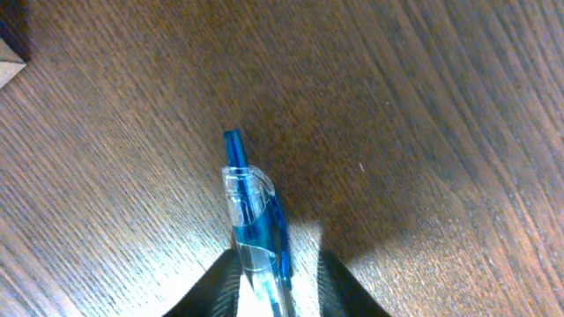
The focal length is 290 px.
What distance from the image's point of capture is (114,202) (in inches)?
3.77

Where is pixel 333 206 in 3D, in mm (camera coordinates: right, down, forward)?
(18, 16, 94)

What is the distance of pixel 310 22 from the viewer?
83 mm

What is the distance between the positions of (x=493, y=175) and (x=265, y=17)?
0.285ft

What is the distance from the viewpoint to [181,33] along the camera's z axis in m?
0.09

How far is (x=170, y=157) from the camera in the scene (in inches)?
3.63

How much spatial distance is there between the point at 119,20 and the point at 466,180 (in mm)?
119

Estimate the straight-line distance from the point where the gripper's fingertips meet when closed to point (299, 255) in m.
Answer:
0.008

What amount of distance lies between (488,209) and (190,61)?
0.11 metres

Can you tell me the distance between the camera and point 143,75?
8.8cm

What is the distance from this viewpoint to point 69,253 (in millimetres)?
100

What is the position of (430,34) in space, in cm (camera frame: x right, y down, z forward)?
(4.4, -3.6, 8.3)

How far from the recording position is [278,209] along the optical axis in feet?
0.30

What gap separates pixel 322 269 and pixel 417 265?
0.04 metres

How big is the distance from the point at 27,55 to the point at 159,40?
0.04 m

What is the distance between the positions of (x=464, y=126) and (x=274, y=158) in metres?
0.06

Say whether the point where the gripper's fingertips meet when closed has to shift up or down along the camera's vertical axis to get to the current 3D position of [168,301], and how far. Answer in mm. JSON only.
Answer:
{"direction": "down", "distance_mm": 17}

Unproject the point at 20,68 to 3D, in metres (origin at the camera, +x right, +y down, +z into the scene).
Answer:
(-0.078, -0.027, 0.085)

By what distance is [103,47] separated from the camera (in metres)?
0.09

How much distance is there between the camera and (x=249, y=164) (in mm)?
91

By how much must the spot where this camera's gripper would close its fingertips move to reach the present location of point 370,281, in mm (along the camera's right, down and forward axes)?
(32, 8, 4)

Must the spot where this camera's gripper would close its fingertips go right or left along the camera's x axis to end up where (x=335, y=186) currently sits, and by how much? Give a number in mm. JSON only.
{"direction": "right", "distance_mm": 18}
